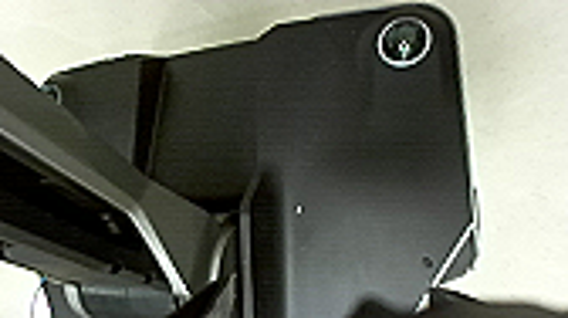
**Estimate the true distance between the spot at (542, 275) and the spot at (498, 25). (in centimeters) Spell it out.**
Forty-four centimetres

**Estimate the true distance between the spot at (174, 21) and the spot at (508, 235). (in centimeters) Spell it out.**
Eighty-five centimetres

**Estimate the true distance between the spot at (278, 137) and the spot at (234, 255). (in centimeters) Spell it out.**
Fourteen centimetres

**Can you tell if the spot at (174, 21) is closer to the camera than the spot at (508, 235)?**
No

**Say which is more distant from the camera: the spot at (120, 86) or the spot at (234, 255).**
The spot at (120, 86)

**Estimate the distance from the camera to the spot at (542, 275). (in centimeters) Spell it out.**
Fifty-two centimetres

